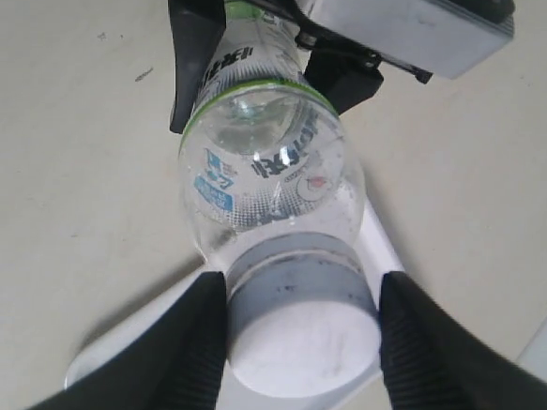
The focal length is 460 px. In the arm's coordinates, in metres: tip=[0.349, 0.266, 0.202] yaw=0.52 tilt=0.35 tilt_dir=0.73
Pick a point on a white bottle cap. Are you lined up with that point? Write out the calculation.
White bottle cap: at (302, 338)
Spot straight below the gripper: (188, 137)
Error right in the image ≈ -0.009 m, ignoring height (the point only appears right of the landing spot because of the viewpoint)
Error up in the image ≈ 0.008 m, ignoring height (the point only appears below the landing spot because of the viewpoint)
Image right, in the arm's axes = (cos(yaw), sin(yaw)) = (cos(0.52), sin(0.52)) = (0.868, 0.497)
Image up, in the arm's axes = (-sin(yaw), cos(yaw)) = (-0.497, 0.868)
Move = error right × image right + error up × image up = -0.009 × (0.868, 0.497) + 0.008 × (-0.497, 0.868) = (-0.012, 0.002) m
Goal = tip + move = (0.349, 0.266) + (-0.012, 0.002) = (0.337, 0.268) m
Distance to move = √((-0.012)² + 0.002²) = 0.012 m
Lined up (within 0.02 m)? 0.012 < 0.02, so yes
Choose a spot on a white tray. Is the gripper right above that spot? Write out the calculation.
White tray: at (105, 348)
Spot straight below the gripper: (188, 137)
Error right in the image ≈ -0.064 m
Error up in the image ≈ -0.149 m
Image right, in the arm's axes = (cos(yaw), sin(yaw)) = (cos(0.52), sin(0.52)) = (0.868, 0.497)
Image up, in the arm's axes = (-sin(yaw), cos(yaw)) = (-0.497, 0.868)
Move = error right × image right + error up × image up = -0.064 × (0.868, 0.497) + (-0.149) × (-0.497, 0.868) = (0.019, -0.161) m
Goal = tip + move = (0.349, 0.266) + (0.019, -0.161) = (0.368, 0.105) m
Distance to move = √(0.019² + (-0.161)²) = 0.162 m
Lined up (within 0.02 m)? 0.162 ≥ 0.02, so no
